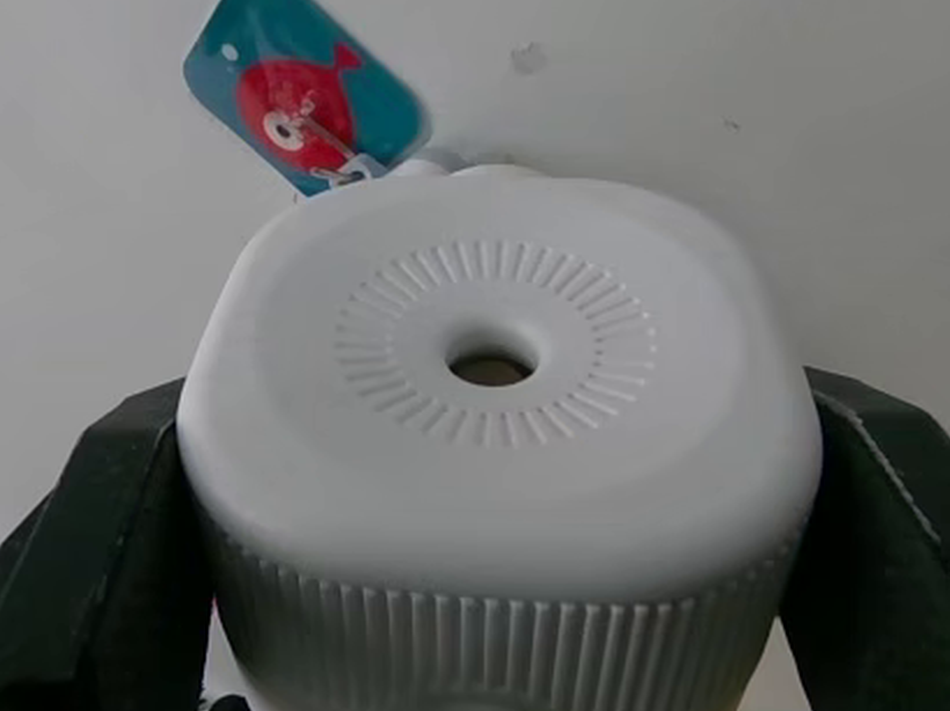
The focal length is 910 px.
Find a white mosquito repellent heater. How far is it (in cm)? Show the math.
Pixel: (499, 434)
Endpoints: (189, 474), (804, 515)
Size in the image = √((804 − 189)² + (515 − 474)²) = 616 px
Real size ≈ 4.8 cm
Depth = focal length × real size ÷ size in the image = 910 × 4.8 ÷ 616 = 7.1 cm
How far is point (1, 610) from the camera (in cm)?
6.0
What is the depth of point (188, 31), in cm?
30.4
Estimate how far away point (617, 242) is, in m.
0.091
